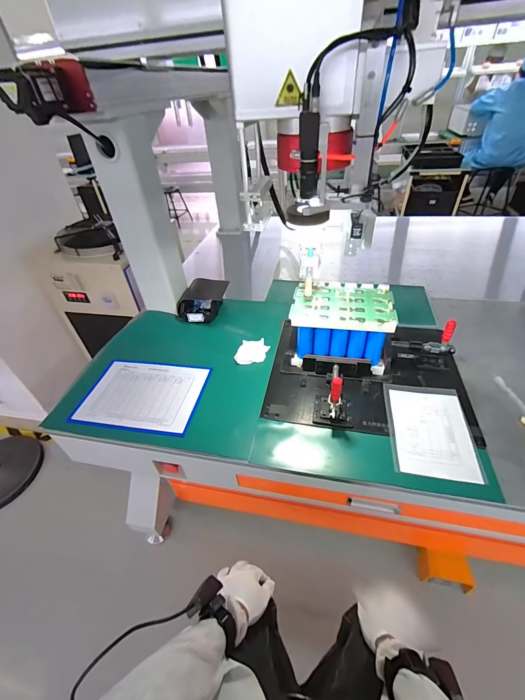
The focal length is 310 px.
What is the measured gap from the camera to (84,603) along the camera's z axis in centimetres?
176.4

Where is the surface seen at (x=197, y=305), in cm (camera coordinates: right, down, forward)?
(-22.2, -15.3, 105.2)

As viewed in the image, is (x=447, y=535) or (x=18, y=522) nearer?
(x=447, y=535)

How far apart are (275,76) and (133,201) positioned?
521 mm

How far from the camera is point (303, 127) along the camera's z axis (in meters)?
0.443

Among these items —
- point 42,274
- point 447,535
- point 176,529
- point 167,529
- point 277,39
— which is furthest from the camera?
point 176,529

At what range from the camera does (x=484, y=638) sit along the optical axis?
1265 mm

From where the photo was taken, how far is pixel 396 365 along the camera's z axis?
0.806m

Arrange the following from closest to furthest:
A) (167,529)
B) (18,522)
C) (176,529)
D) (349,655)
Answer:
(349,655)
(167,529)
(18,522)
(176,529)

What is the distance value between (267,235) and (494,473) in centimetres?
158.0

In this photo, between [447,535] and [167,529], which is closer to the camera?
[447,535]

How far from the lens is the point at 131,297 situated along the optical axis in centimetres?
134.1

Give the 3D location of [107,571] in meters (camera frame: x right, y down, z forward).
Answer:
(-0.930, 1.325, 1.838)

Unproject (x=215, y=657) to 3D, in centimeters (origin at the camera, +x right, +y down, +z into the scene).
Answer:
(-6.9, 45.6, 45.4)

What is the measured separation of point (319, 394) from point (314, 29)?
0.640 metres

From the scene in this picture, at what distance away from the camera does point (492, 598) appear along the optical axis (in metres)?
1.266

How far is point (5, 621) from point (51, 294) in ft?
5.480

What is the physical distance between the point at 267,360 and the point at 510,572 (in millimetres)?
1346

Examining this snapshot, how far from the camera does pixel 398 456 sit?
62.9cm

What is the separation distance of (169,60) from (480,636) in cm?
231.3

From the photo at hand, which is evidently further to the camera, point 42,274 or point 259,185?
point 42,274

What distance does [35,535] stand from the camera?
165.4 cm

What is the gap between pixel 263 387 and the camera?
31.11 inches
